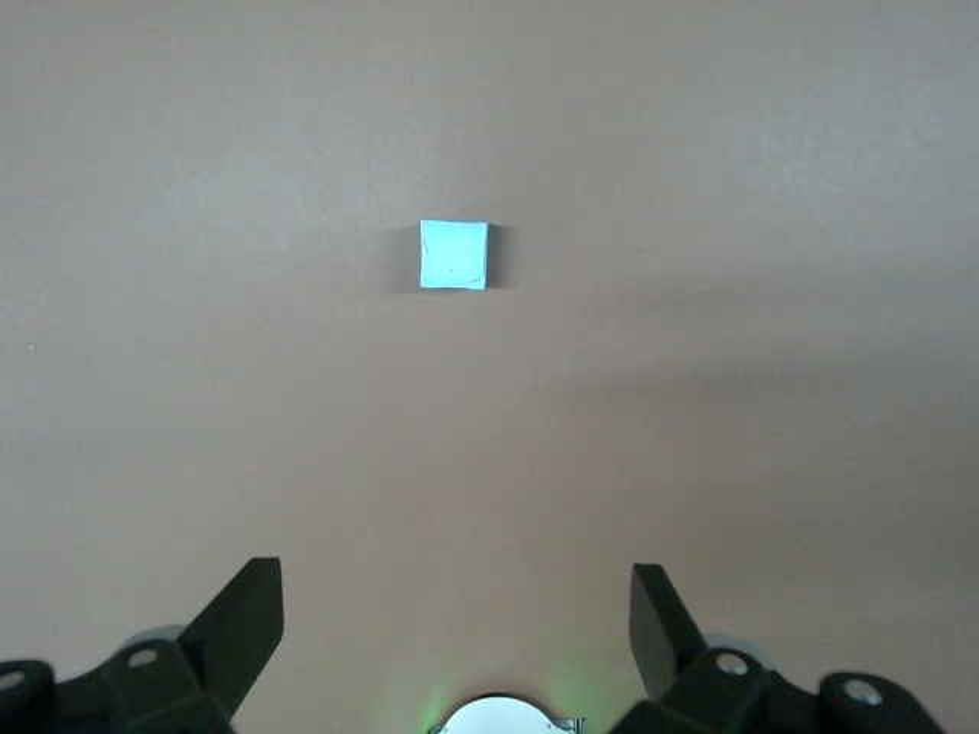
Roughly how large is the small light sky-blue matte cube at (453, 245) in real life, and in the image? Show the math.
True span: about 5.9 cm
Endpoints: (452, 288), (455, 222)
Span in the image = sqrt((455 - 452)^2 + (288 - 222)^2) = 66 px
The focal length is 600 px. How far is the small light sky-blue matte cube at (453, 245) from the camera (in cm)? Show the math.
Depth = focal length * true span / span in the image = 600 * 5.9 / 66 = 53.6 cm
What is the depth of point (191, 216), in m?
0.59
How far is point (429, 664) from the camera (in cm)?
69.9
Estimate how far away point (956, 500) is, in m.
0.64
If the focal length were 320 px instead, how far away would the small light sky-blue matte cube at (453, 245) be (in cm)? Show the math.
Depth = focal length * true span / span in the image = 320 * 5.9 / 66 = 28.6 cm
